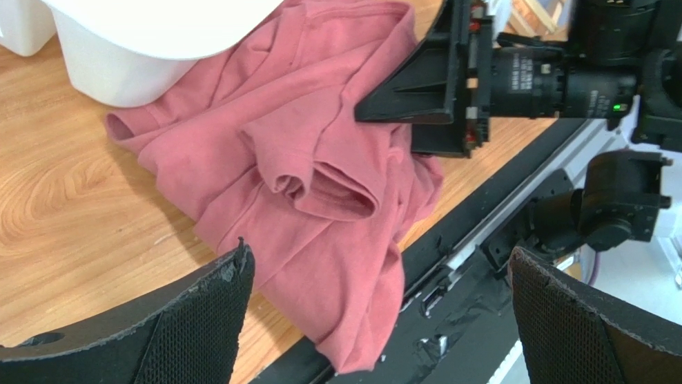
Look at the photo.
the surface at (477,154)-the surface at (16,269) closer to camera:
the surface at (16,269)
dist the surface at (366,307) to the surface at (477,154):
26 cm
camera proximity the surface at (614,240) vs the surface at (636,383):
the surface at (636,383)
distance between the surface at (614,240) and the surface at (16,269):
48 cm
closer to viewer the surface at (204,235) vs the surface at (565,322):
the surface at (565,322)
camera-to-surface at (366,307) distance:
32 cm
distance from the surface at (565,322) to the surface at (636,383):
3 cm
